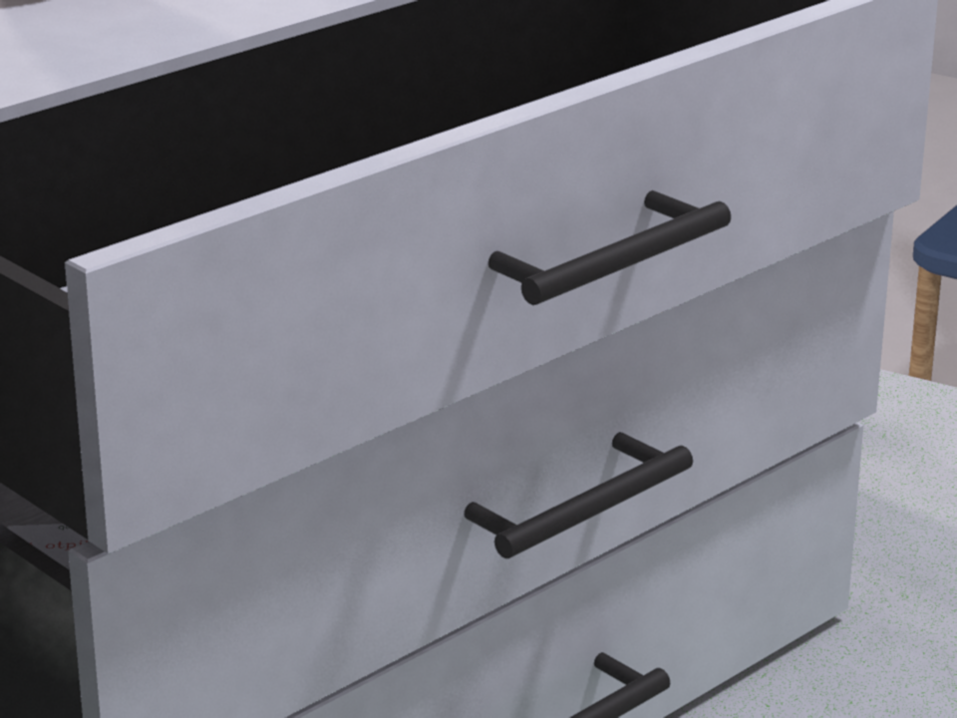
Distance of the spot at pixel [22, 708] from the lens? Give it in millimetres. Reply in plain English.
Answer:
Depth: 938 millimeters.
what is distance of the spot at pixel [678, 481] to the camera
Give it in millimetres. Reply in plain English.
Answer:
About 1092 millimeters from the camera.
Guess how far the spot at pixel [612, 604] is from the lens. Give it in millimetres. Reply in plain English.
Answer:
Roughly 1101 millimeters from the viewpoint.
